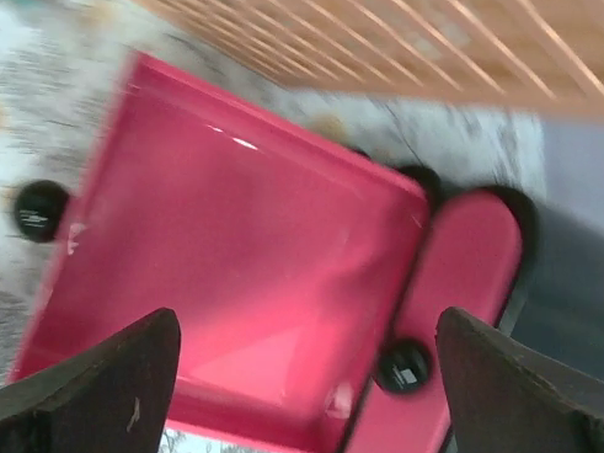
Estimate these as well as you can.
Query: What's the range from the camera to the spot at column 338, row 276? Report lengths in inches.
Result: It's about 12.6 in away.
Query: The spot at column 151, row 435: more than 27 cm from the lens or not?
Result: no
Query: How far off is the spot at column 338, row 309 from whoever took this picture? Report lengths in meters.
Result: The spot at column 338, row 309 sits about 0.324 m away.
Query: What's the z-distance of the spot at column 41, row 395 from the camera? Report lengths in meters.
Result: 0.084 m.
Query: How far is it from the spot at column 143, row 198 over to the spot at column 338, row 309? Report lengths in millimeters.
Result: Somewhere around 134 mm.
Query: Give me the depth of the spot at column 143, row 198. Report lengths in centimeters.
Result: Its depth is about 26.1 cm.
